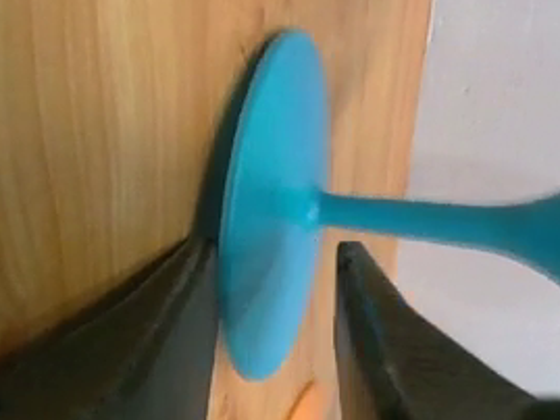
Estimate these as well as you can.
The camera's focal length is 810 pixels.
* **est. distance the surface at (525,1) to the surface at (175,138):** 22.8 centimeters
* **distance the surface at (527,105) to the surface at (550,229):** 18.1 centimeters
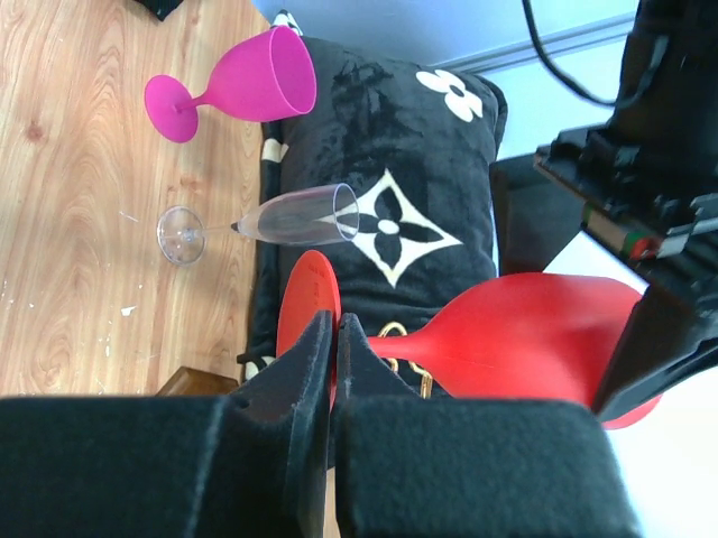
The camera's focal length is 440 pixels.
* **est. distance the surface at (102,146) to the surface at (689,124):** 45.0 centimeters
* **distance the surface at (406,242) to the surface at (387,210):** 4.7 centimeters
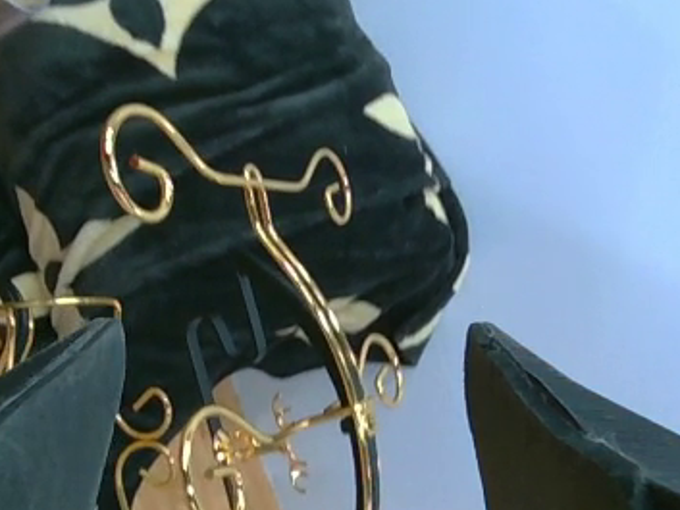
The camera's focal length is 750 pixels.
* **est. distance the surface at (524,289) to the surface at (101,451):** 63.8 centimeters
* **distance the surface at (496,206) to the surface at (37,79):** 43.1 centimeters
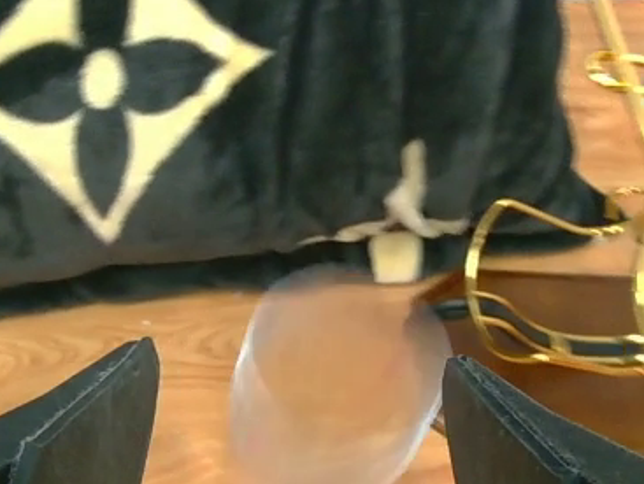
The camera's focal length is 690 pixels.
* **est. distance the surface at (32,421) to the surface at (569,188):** 44.0 centimeters
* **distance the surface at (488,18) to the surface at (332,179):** 10.9 centimeters
